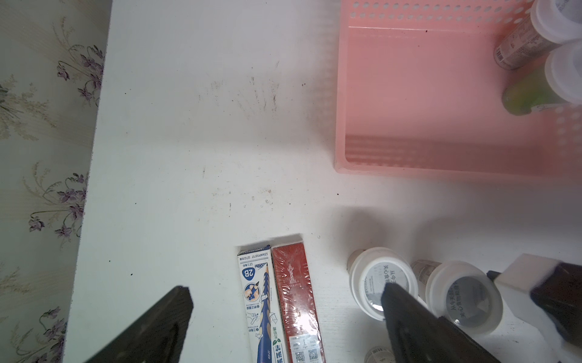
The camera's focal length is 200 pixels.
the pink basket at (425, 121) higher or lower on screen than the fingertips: Higher
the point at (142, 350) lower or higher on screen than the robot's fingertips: Lower
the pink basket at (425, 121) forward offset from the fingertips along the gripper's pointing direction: 25.6 centimeters
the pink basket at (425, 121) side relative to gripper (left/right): Right
